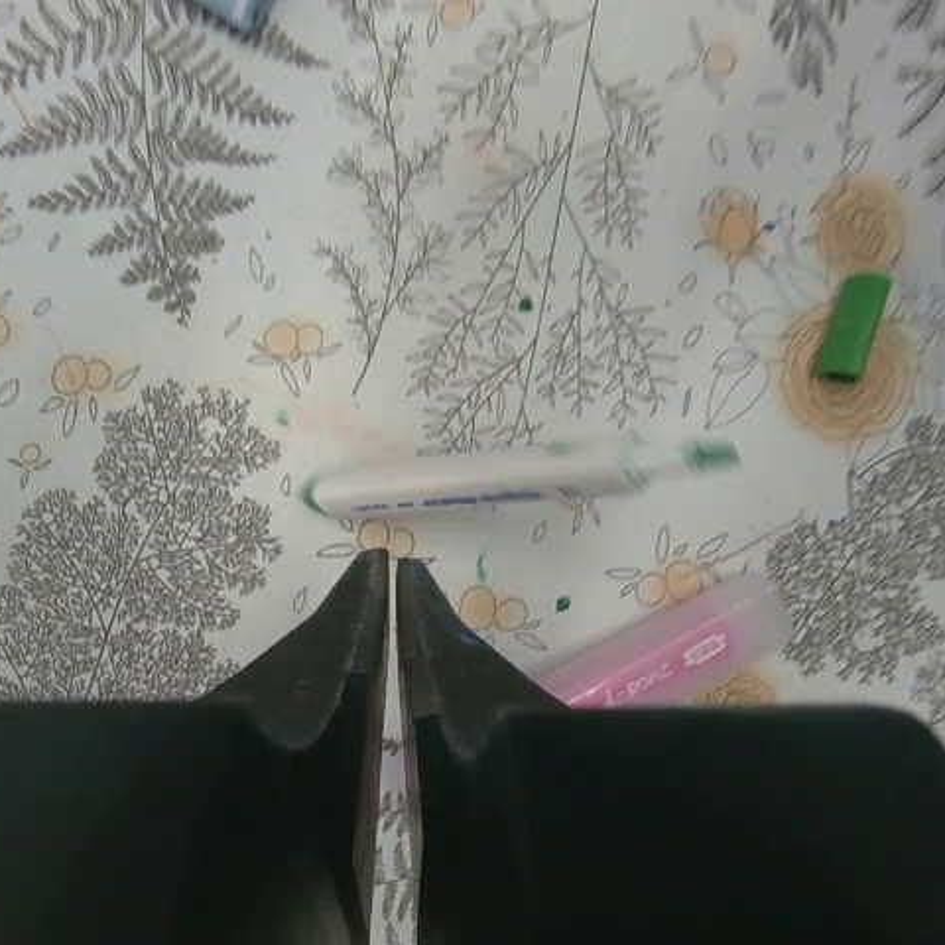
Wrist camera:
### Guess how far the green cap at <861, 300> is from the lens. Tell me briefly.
The camera sees the green cap at <861, 300> at a depth of 217 millimetres.

